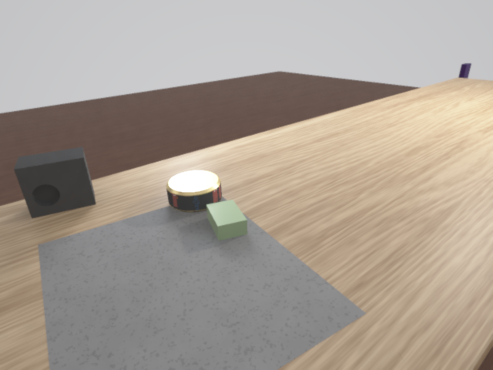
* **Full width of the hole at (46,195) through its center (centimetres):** 3.6 cm
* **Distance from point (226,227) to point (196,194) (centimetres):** 8.4 cm
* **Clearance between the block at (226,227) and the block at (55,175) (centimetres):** 19.1 cm
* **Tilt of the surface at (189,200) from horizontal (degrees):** 90 deg
